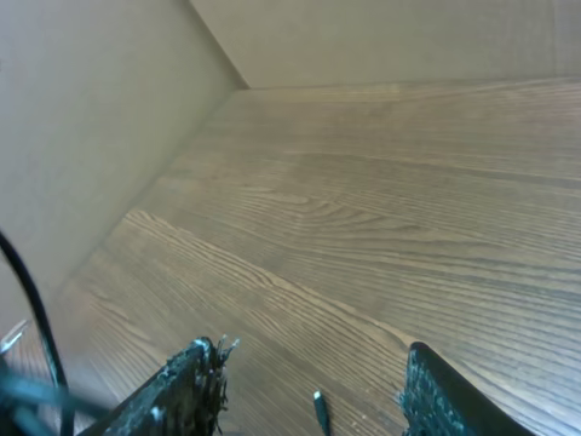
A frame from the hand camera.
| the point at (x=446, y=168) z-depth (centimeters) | 47.0 |
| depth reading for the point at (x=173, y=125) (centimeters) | 93.2 |
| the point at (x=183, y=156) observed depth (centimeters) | 91.2 |
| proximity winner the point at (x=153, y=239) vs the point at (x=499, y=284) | point at (x=499, y=284) |
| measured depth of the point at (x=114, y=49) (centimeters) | 82.2 |
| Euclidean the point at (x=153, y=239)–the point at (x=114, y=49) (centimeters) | 40.3 |
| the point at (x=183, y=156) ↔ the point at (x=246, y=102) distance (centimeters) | 19.1 |
